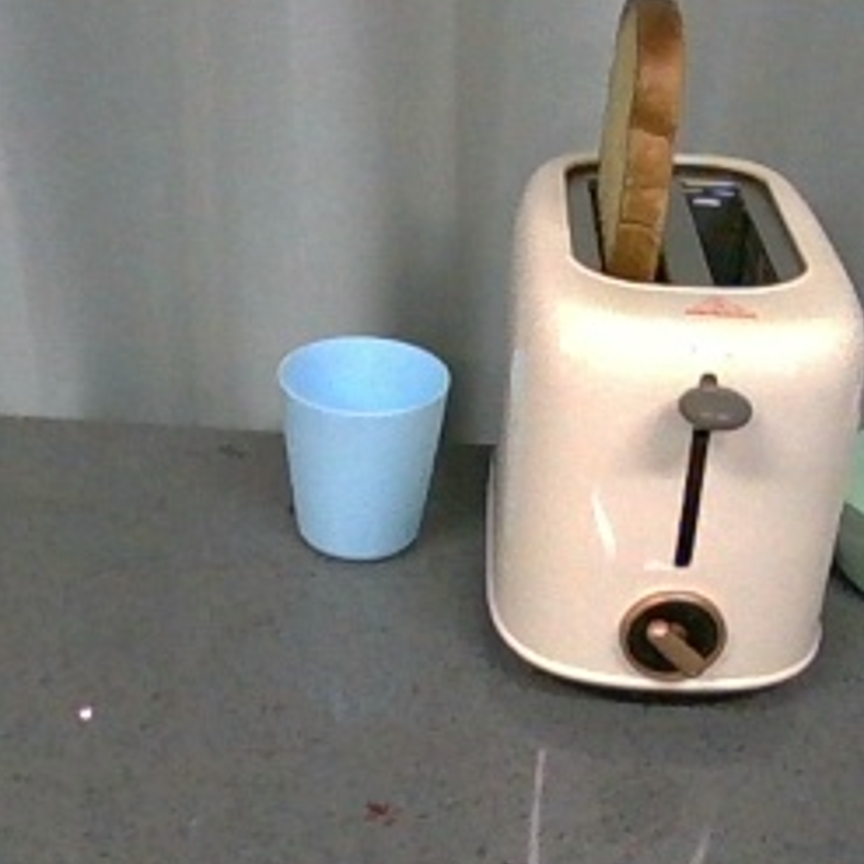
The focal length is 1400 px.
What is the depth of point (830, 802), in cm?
51.3
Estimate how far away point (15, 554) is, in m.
0.640
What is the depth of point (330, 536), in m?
0.638
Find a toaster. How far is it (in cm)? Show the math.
Pixel: (683, 407)
Edge pixels: (504, 408), (853, 441)
Size in the image = √((853 − 504)² + (441 − 408)²) = 351 px
Physical size ≈ 12.7 cm
Depth = focal length × physical size / size in the image = 1400 × 12.7 / 351 = 50.7 cm
